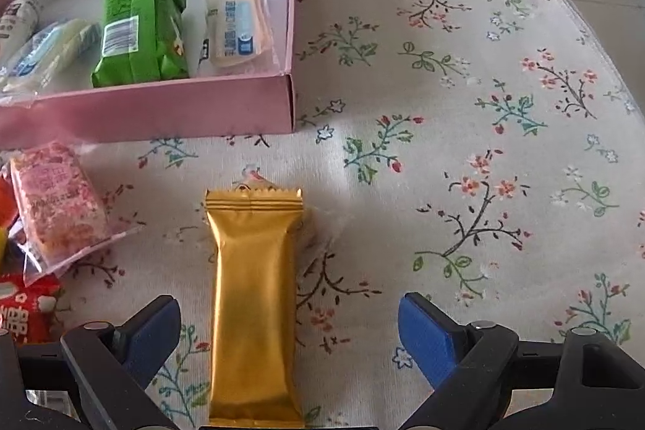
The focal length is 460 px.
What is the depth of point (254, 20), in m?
0.270
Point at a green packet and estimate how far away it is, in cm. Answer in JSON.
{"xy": [141, 37], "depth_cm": 23.5}
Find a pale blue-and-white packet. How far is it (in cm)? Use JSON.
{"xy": [49, 59], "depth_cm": 24.8}
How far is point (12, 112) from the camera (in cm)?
23.0
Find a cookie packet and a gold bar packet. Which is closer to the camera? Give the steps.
Cookie packet: pixel (8, 31), depth ≈ 28.5 cm
Gold bar packet: pixel (254, 309), depth ≈ 18.0 cm
Depths: 18.0 < 28.5
Closer to the camera: gold bar packet
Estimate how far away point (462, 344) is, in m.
0.090
